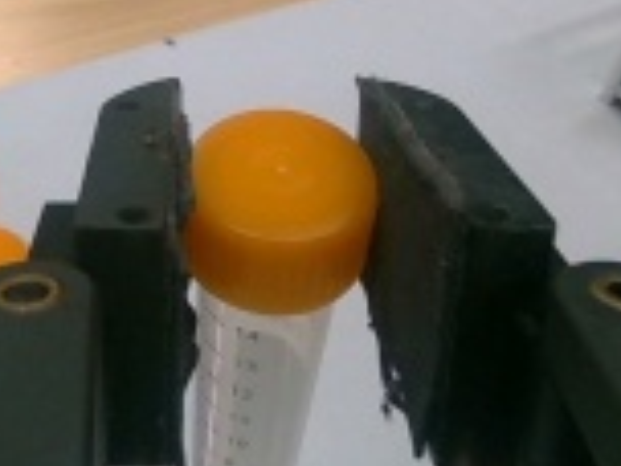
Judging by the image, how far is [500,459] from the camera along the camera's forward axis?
8.9 centimetres

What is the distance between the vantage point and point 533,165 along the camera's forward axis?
0.407 meters

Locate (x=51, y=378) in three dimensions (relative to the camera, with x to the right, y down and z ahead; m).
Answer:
(-0.018, 0.010, 0.061)

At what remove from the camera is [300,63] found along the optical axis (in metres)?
0.427

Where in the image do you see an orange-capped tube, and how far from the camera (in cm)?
[255, 329], 10.3 cm

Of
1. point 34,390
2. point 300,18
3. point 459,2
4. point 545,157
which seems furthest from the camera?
point 459,2

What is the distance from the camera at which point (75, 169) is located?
35.1cm

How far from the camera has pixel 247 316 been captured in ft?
0.332

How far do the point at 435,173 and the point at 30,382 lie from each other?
4.4cm

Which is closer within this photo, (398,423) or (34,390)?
(34,390)

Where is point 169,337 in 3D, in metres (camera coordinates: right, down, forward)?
(-0.013, 0.009, 0.080)

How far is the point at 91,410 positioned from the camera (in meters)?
0.060

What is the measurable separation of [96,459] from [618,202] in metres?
0.374

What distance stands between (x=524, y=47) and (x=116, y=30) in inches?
8.37

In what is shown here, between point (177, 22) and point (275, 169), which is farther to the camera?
point (177, 22)

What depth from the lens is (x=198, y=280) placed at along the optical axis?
0.101 m

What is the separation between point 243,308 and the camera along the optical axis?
100 millimetres

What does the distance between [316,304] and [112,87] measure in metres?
0.310
